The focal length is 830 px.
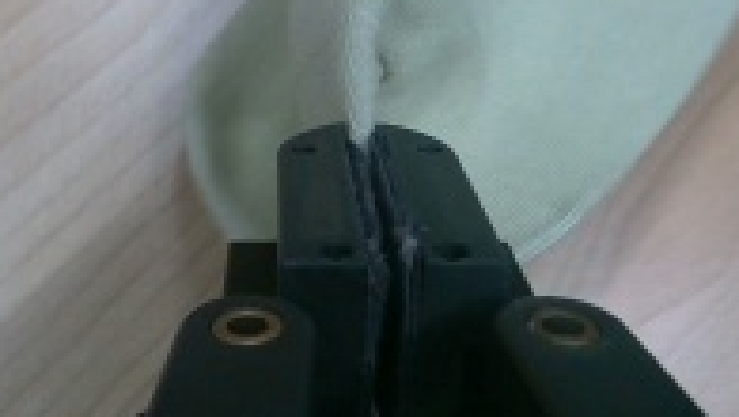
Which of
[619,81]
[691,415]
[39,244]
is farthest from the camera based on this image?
[619,81]

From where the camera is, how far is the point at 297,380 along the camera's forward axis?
6.7cm

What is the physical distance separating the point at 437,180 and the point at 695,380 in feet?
0.320

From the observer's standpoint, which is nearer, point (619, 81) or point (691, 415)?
point (691, 415)

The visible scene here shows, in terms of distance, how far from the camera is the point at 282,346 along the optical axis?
0.071 metres

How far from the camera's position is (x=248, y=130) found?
0.513 ft

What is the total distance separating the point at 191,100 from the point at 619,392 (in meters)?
0.111

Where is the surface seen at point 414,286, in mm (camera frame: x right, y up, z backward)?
(4, -8, -83)

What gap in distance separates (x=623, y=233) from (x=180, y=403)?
0.431ft

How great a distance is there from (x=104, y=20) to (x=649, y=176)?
0.119 m

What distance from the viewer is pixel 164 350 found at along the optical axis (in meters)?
0.144

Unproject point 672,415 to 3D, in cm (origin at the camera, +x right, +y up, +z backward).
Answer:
(2.3, -1.6, -6.6)

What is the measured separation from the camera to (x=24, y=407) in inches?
5.32

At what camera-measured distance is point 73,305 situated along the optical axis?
5.62 inches

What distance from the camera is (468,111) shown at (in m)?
0.149

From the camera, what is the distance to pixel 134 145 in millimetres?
155

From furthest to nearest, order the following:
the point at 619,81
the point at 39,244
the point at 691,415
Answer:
the point at 619,81
the point at 39,244
the point at 691,415

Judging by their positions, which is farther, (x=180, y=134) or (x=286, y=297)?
(x=180, y=134)

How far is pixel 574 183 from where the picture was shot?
0.165 m

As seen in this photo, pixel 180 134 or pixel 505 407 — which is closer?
pixel 505 407

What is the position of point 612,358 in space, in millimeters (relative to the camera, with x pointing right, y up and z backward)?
(20, -13, -73)

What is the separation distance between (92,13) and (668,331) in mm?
132
